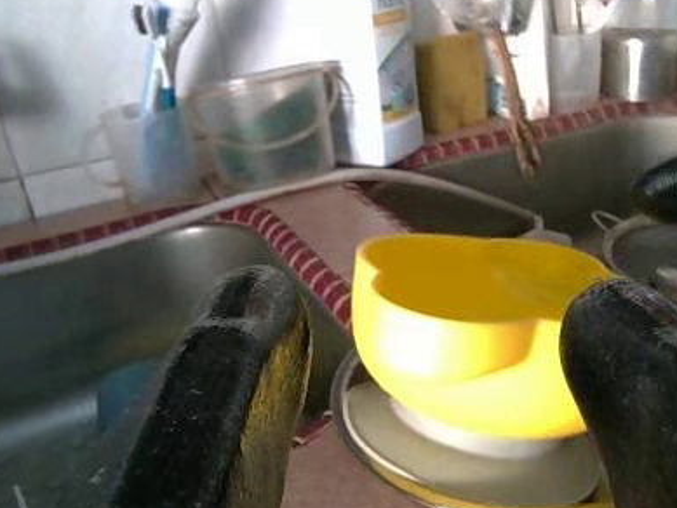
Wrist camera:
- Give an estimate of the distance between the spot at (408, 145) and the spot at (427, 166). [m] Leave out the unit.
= 0.029
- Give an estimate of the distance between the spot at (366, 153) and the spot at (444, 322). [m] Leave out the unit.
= 0.431
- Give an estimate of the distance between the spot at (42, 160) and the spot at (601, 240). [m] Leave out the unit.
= 0.512
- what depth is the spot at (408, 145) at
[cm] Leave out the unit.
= 62.0
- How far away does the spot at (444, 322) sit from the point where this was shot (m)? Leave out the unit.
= 0.186
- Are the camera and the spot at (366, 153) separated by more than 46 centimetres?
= yes
